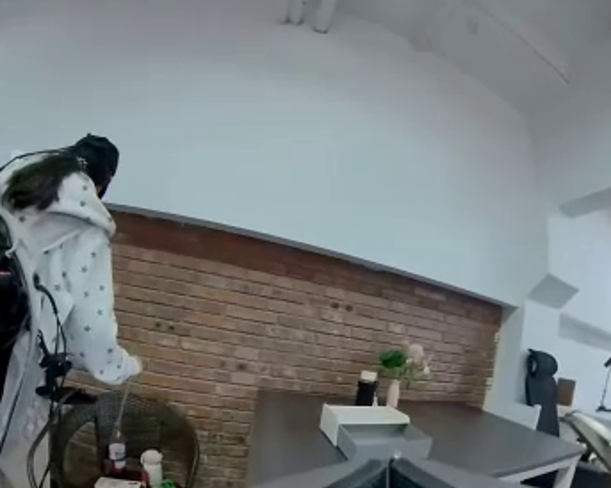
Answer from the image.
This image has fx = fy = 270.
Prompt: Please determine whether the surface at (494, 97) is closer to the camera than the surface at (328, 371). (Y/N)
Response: N.

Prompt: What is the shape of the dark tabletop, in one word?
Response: Rectangular

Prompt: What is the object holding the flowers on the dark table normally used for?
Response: Displaying flowers

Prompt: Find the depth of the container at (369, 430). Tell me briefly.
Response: Somewhere near 63 cm.

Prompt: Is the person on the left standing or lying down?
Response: The person is standing.

